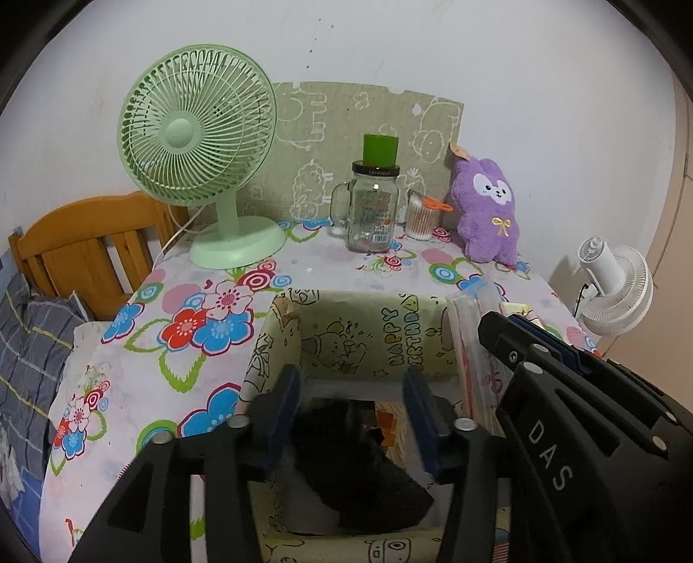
<question>What's the distance to pixel (250,271) from the camera position? Reply in plain English.</question>
<answer>Around 36.2 cm.</answer>
<question>Distance between pixel (387,456) and pixel (315,118) please
Reply in plain English.</question>
<answer>Around 50.3 cm.</answer>
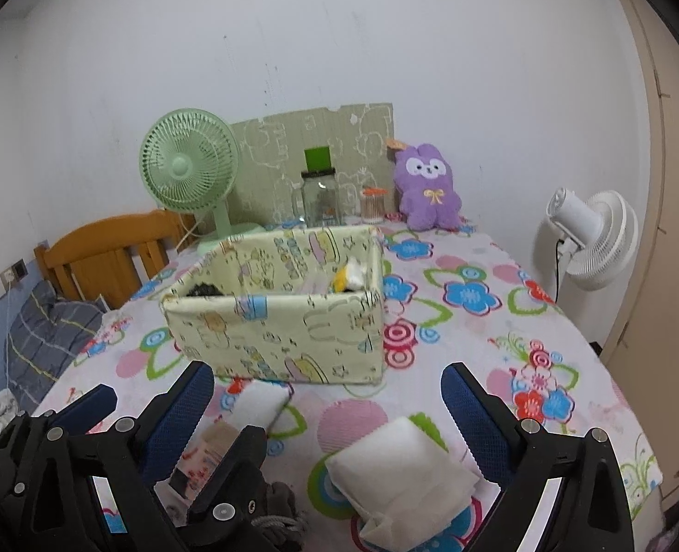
<question>What's the distance to pixel (529,363) from the camera position? Reply in plain English.</question>
<answer>Around 22.9 cm.</answer>
<question>Distance between pixel (516,193) and pixel (188,250) please
Reply in plain English.</question>
<answer>Around 88.6 cm.</answer>
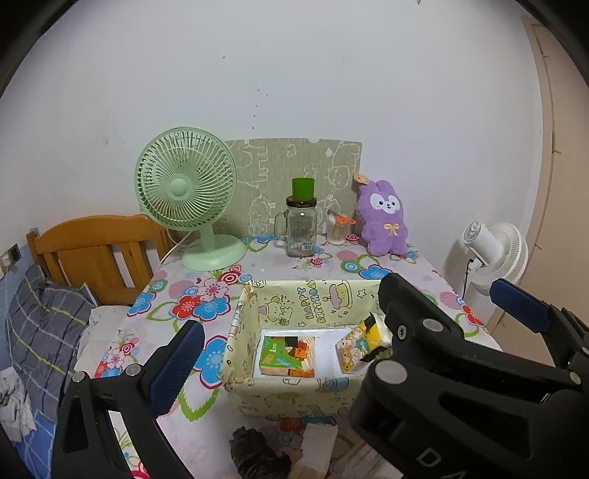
<question>What's the distance to pixel (436,206) from the camera position? Reply in plain English.</question>
<answer>Around 67.4 cm.</answer>
<question>Distance between pixel (302,122) and pixel (108,264) please
Reply in plain English.</question>
<answer>Around 81.3 cm.</answer>
